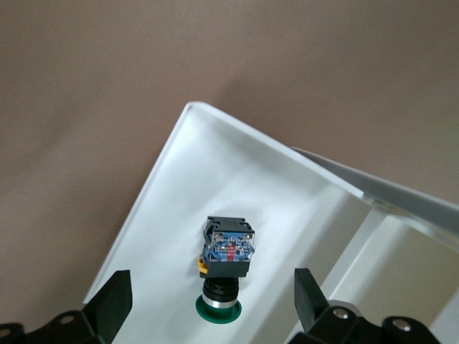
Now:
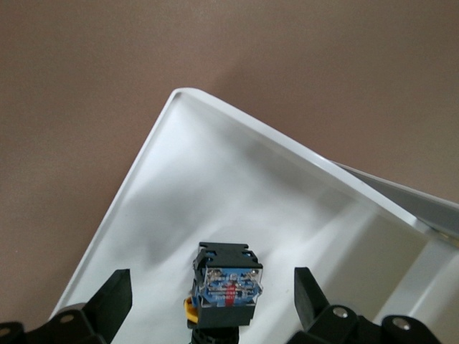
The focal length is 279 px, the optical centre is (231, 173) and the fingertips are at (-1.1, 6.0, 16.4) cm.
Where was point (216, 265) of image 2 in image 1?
[220, 230]
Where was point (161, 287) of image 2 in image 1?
[179, 250]
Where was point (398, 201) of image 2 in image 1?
[350, 181]
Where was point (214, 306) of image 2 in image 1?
[219, 261]
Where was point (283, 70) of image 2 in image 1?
[275, 79]
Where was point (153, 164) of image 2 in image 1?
[171, 161]
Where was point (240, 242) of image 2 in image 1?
[239, 216]
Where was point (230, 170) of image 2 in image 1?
[230, 160]
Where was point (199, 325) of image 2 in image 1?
[208, 275]
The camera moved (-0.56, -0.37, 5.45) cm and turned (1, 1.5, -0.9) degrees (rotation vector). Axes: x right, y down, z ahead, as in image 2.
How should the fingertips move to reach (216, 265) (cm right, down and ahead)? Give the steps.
In image 1: (220, 230)
Lens distortion: small
Corrected for the turn = (220, 230) rotated by (-1, -1.5, 0.9) degrees = (212, 235)
Shift in y = 235 − 265 = -30 px
Pixels from centre = 235 − 173 = 62 px
Depth = (focal length × move down − pixels from centre × move ahead) ÷ shift = (279 × (-0.37) − 62 × 5.45) ÷ (-30) = (-103.23 − 337.9) ÷ (-30) = -441.13 ÷ (-30) = 14.7 cm
Right of the camera = (x − centre x) × depth ÷ focal length = (216 − 231) × 14.7 ÷ 279 = -0.8 cm
Down from the camera = (y − centre y) × depth ÷ focal length = (265 − 173) × 14.7 ÷ 279 = 4.8 cm
From the fingertips = (right, down, depth) − fingertips = (-0.8, 4.8, 14.7) − (-1.1, 6.0, 16.4) = (0.3, -1.2, -1.7) cm
Between the fingers? maybe
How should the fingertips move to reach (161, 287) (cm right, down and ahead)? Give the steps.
In image 1: (179, 250)
Lens distortion: small
Corrected for the turn = (179, 250) rotated by (-1, -1.5, 0.9) degrees = (170, 255)
Shift in y = 255 − 287 = -32 px
Pixels from centre = 255 − 173 = 82 px
Depth = (focal length × move down − pixels from centre × move ahead) ÷ shift = (279 × (-0.37) − 82 × 5.45) ÷ (-32) = (-103.23 − 446.9) ÷ (-32) = -550.13 ÷ (-32) = 17.2 cm
Right of the camera = (x − centre x) × depth ÷ focal length = (161 − 231) × 17.2 ÷ 279 = -4.3 cm
Down from the camera = (y − centre y) × depth ÷ focal length = (287 − 173) × 17.2 ÷ 279 = 7.0 cm
From the fingertips = (right, down, depth) − fingertips = (-4.3, 7.0, 17.2) − (-1.1, 6.0, 16.4) = (-3.2, 1.0, 0.8) cm
Between the fingers? maybe
